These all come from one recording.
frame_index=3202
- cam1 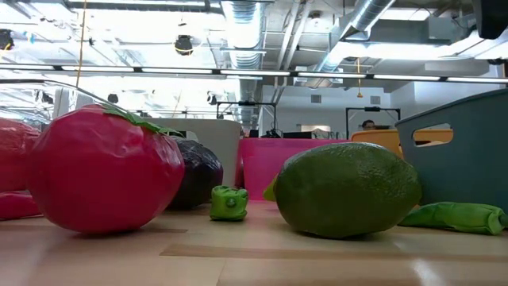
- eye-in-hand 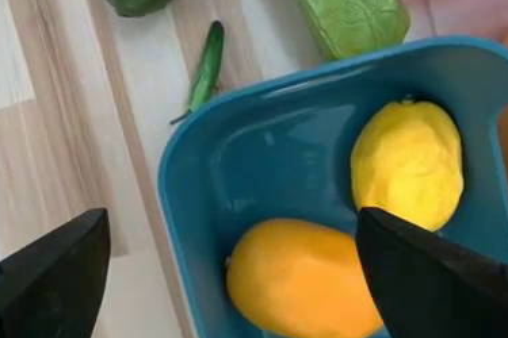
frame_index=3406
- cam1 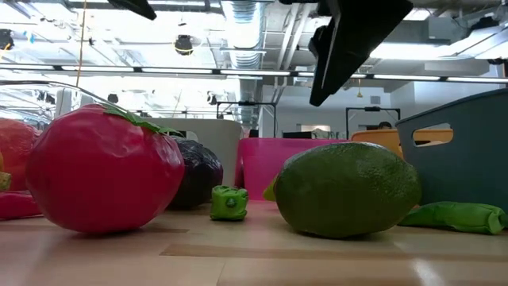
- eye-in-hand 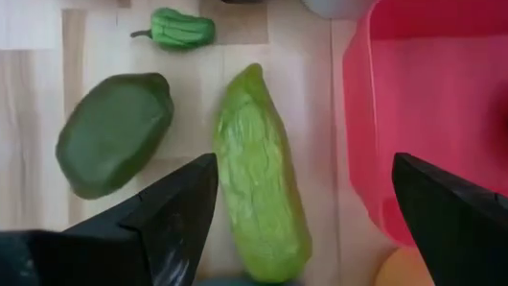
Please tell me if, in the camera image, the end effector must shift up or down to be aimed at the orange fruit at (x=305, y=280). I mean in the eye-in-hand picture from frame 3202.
Down
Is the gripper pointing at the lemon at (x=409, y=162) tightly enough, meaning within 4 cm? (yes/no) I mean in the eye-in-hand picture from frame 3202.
No
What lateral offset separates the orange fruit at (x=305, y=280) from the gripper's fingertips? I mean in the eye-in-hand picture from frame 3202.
Right: 3.8 cm
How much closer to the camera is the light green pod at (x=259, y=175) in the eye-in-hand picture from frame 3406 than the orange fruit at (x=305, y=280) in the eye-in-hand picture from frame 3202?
2.6 cm
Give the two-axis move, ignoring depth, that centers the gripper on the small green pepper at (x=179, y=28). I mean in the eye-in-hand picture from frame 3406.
Left: 7.0 cm, up: 3.9 cm
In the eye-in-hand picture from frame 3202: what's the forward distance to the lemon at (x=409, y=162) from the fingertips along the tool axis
8.3 cm
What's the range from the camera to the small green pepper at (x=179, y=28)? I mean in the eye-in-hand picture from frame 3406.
18.7 cm
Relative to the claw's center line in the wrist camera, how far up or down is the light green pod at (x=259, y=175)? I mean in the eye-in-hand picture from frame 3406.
Down: 3.3 cm
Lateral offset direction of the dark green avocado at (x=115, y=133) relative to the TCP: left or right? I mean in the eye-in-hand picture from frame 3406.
Left
